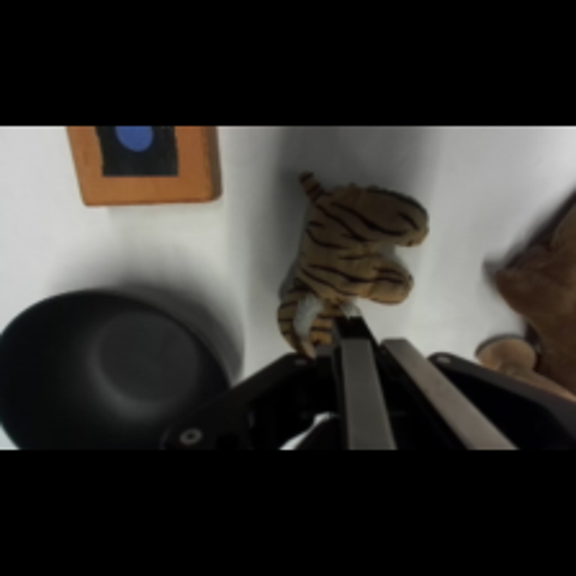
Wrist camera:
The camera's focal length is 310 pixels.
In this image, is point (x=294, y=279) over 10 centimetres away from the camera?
Yes.
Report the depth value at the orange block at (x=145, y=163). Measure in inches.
Roughly 8.1 inches from the viewpoint.
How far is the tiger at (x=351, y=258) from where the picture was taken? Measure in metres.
0.212 metres from the camera.
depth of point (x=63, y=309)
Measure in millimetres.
Point (x=63, y=309) sits about 236 millimetres away.
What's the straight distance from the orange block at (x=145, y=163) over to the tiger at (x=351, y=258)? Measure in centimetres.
Somewhere around 15.1 centimetres.
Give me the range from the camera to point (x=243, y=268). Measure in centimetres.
Somewhere near 26.6 centimetres.
